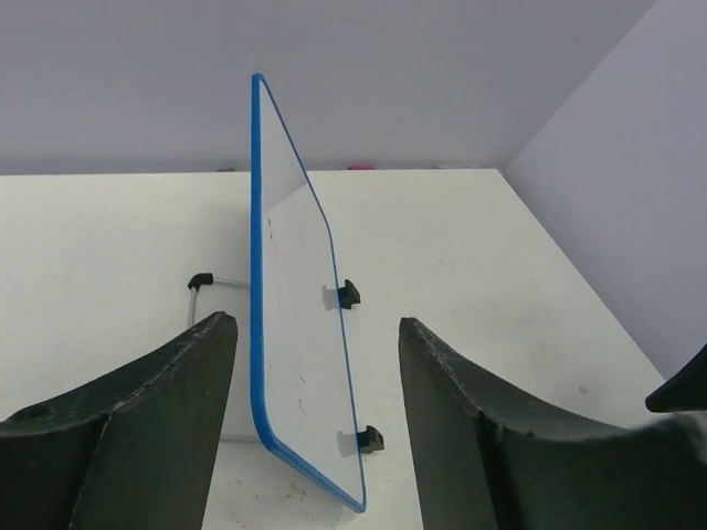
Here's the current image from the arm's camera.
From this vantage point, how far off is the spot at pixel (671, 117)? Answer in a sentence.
From where the picture was taken, the spot at pixel (671, 117) is about 68.5 centimeters away.
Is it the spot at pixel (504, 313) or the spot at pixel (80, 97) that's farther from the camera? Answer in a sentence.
Between the spot at pixel (504, 313) and the spot at pixel (80, 97), the object deeper in the scene is the spot at pixel (504, 313).
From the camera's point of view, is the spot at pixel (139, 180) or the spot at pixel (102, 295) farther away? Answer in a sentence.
Seen from the camera, of the spot at pixel (102, 295) and the spot at pixel (139, 180) the further one is the spot at pixel (139, 180).
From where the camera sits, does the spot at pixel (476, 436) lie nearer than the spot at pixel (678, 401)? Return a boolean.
True
